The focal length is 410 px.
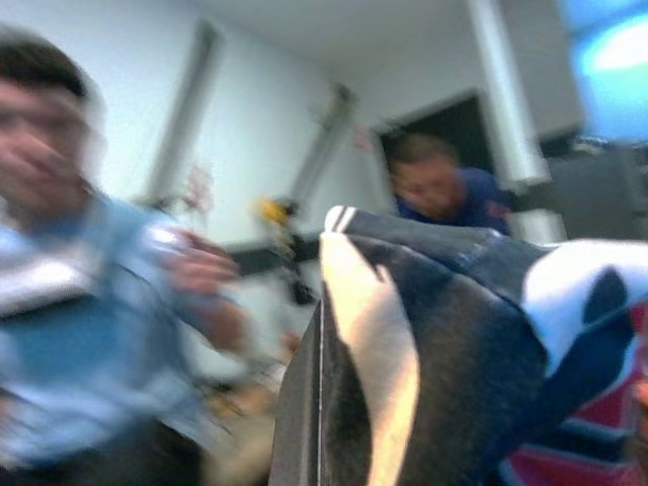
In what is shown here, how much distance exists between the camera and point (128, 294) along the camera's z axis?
763 mm

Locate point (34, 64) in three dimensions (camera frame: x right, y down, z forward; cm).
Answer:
(-43.1, -26.1, 60.5)

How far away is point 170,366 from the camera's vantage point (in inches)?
32.58

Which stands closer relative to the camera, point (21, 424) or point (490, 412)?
point (490, 412)

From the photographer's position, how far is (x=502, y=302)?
7.5 centimetres

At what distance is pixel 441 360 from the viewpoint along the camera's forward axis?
78 mm

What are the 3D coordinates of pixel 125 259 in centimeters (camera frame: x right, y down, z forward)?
(-37.8, 3.3, 76.7)

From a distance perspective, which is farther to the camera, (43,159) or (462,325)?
(43,159)

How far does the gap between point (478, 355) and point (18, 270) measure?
0.85 metres

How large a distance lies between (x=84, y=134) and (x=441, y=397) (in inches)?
30.99

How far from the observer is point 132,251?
30.39 inches

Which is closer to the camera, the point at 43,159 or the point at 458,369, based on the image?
the point at 458,369

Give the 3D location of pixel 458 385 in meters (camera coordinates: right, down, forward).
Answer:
(0.024, 0.026, 0.075)

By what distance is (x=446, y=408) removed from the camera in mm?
75

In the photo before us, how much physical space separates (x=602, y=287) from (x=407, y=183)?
39.63 inches

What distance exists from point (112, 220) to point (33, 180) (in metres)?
0.15

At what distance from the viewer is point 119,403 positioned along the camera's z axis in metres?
0.76

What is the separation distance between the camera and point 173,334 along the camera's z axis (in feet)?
2.73

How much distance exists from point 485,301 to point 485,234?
0.02 m

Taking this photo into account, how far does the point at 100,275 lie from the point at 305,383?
785 mm

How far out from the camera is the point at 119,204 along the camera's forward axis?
0.81 m
